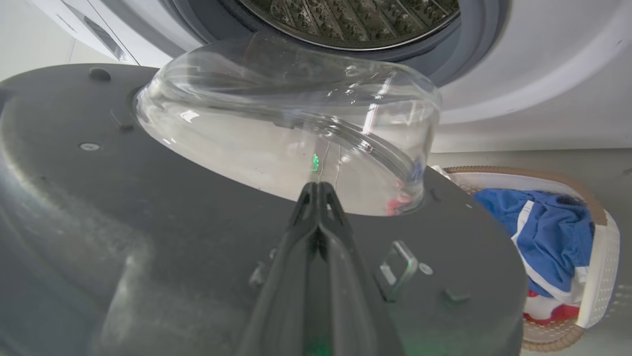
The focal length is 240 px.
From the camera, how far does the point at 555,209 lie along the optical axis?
0.362 metres

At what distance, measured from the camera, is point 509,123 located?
1.077ft

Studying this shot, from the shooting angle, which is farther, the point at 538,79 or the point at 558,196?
the point at 558,196

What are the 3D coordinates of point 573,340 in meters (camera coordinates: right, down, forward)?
(0.404, 0.256, 0.347)

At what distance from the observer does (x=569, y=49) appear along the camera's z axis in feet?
0.616

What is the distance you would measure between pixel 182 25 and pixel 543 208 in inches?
23.18

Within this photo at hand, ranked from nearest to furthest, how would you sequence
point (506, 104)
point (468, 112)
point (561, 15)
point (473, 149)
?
point (561, 15) < point (506, 104) < point (468, 112) < point (473, 149)

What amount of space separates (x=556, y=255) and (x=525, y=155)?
7.26 inches

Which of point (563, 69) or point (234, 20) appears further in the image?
point (234, 20)

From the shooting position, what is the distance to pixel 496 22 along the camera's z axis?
0.619ft

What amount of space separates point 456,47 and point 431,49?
73 mm

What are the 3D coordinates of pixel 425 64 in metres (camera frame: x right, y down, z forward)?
(0.138, -0.136, 0.295)

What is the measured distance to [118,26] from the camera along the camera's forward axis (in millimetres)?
299

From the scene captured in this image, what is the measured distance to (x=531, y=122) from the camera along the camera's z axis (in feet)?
1.019

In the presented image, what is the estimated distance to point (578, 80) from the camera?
0.203 m

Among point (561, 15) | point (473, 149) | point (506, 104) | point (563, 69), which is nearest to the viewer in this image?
point (561, 15)

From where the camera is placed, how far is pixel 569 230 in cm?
34.0

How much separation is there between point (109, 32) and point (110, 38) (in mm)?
20

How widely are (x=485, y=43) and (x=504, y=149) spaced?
318mm

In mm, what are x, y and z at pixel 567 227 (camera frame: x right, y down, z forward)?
(376, 76, 344)

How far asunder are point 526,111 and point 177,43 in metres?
0.470

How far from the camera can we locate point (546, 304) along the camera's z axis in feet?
1.135

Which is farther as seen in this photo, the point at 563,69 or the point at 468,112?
the point at 468,112
